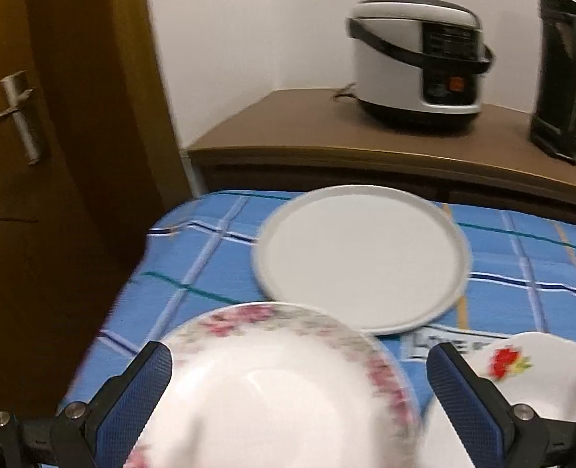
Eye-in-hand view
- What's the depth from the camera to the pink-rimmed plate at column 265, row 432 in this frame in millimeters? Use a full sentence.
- The pink-rimmed plate at column 265, row 432 lies at roughly 160 millimetres from the camera.
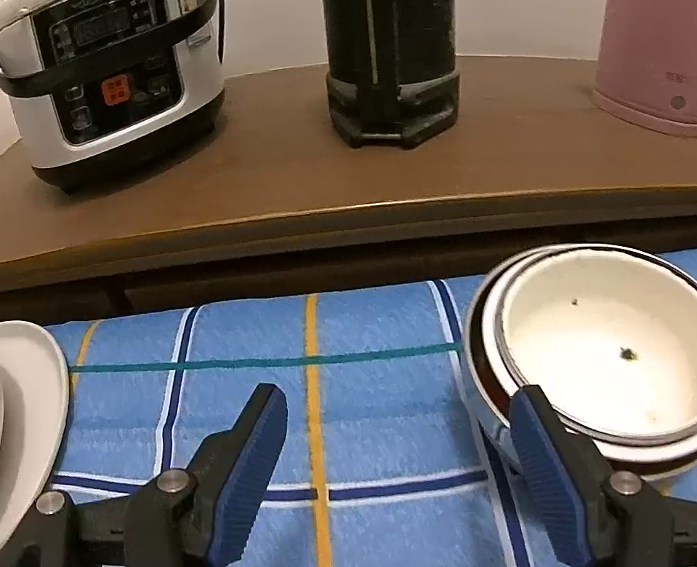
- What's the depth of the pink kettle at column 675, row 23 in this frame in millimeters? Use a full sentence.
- The pink kettle at column 675, row 23 lies at roughly 282 millimetres from the camera.
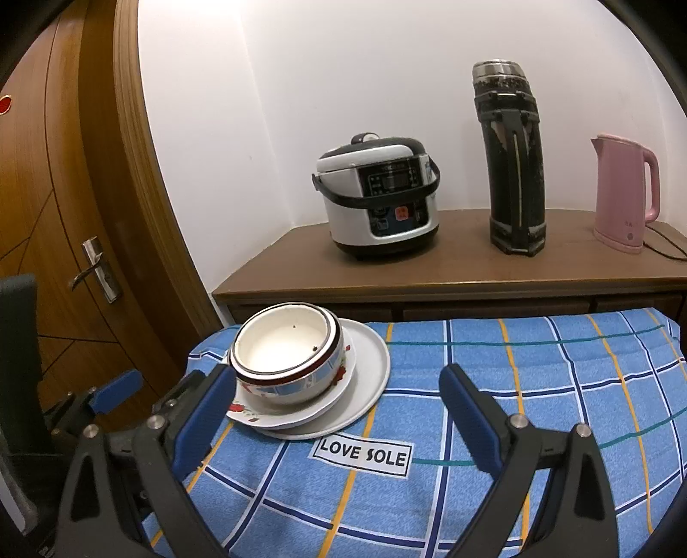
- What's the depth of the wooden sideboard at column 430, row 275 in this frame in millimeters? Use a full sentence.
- The wooden sideboard at column 430, row 275 lies at roughly 375 millimetres from the camera.
